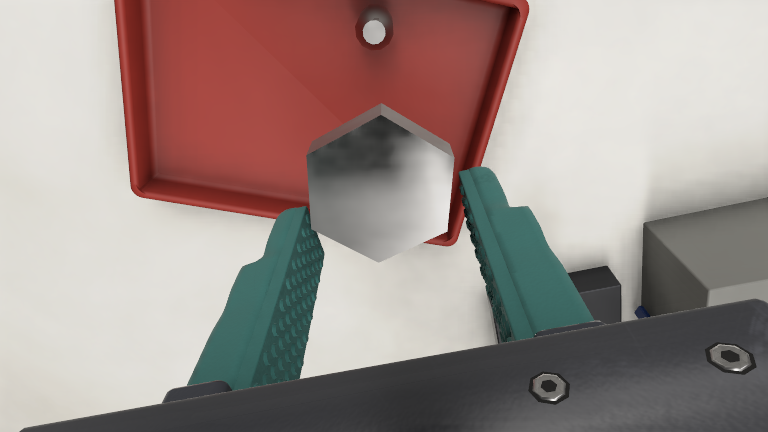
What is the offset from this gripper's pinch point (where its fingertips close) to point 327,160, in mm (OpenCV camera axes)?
(-18, -16, -16)

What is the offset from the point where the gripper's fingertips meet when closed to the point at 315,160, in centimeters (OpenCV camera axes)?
(-2.2, -1.6, -1.6)

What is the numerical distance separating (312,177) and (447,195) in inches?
1.62

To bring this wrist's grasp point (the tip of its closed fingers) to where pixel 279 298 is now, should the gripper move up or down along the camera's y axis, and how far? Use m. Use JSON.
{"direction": "down", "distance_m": 0.020}

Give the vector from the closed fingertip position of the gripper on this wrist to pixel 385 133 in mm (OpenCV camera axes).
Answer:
(-1, -23, -21)

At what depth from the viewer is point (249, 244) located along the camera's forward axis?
48.0 centimetres

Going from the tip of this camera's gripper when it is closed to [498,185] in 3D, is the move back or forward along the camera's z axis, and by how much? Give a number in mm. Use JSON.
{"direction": "back", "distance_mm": 22}

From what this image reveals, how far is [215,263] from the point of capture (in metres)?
0.492

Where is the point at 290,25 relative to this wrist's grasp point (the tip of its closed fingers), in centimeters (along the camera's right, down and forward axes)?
(-7.6, -15.2, 21.9)

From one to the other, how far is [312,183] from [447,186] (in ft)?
0.134

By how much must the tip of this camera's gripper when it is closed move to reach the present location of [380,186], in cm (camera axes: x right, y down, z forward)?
(-0.2, -0.8, -1.2)

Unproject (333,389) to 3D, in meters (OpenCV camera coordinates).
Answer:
(-0.007, 0.024, 0.064)

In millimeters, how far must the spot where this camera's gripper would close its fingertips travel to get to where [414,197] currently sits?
14

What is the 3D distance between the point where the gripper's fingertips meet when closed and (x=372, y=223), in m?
0.008

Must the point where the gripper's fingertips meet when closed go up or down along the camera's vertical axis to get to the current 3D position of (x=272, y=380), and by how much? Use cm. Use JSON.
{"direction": "down", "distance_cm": 3.5}

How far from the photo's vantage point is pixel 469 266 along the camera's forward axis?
49.4 centimetres

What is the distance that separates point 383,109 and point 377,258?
48 mm

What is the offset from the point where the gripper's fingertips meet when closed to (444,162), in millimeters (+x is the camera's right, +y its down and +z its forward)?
(16, -15, -16)

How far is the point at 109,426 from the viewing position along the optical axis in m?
0.069

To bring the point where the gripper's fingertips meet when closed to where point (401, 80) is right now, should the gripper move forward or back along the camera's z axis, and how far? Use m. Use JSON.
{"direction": "forward", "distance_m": 0.240}
